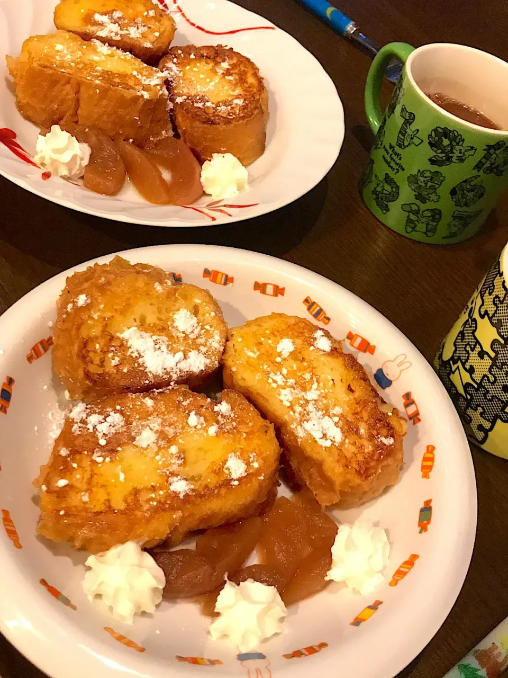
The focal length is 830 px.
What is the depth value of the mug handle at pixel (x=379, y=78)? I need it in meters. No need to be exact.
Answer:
~0.51 m
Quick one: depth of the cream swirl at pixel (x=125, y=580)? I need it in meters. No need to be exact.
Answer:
~0.34 m
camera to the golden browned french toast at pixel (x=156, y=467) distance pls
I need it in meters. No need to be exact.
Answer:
~0.37 m
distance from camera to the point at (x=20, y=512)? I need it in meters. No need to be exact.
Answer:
~0.36 m
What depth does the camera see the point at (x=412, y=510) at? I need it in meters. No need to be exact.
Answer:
~0.38 m
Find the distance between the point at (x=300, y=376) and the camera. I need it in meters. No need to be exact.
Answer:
~0.41 m
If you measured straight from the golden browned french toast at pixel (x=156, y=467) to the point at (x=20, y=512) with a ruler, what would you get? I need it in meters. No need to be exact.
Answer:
~0.06 m
